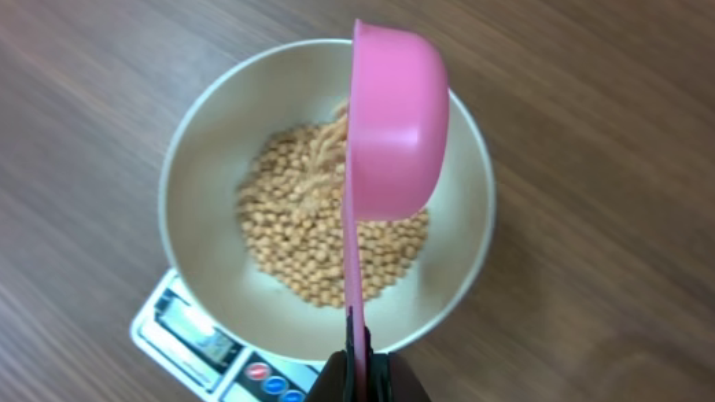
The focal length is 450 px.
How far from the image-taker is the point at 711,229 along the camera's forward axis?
30.8cm

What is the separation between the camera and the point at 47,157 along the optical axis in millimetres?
346

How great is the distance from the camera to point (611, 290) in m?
0.303

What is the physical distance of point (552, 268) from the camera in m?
0.308

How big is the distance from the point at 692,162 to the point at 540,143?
0.367 ft

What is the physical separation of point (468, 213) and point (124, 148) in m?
0.265

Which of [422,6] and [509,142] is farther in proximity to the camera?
[422,6]

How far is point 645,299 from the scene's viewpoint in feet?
0.985

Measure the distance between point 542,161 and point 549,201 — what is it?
0.030 m

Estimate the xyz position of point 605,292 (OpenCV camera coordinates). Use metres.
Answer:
(0.173, 0.064, 0.303)

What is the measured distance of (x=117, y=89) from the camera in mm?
356

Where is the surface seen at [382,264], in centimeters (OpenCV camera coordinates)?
(1.5, 3.8, 26.9)

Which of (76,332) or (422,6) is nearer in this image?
(76,332)

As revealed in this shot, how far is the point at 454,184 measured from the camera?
0.834 ft

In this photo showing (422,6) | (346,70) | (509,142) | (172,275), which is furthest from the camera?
(422,6)

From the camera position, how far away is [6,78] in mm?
363

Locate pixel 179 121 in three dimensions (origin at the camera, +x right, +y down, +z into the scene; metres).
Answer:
(-0.137, -0.061, 0.347)

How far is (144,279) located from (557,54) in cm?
35.3

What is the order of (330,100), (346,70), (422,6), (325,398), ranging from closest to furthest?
(325,398) < (346,70) < (330,100) < (422,6)

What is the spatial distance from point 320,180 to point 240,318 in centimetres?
9.3

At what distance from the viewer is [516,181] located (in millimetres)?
323

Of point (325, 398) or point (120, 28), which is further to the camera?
point (120, 28)

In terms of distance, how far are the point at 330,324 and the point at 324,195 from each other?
0.076m
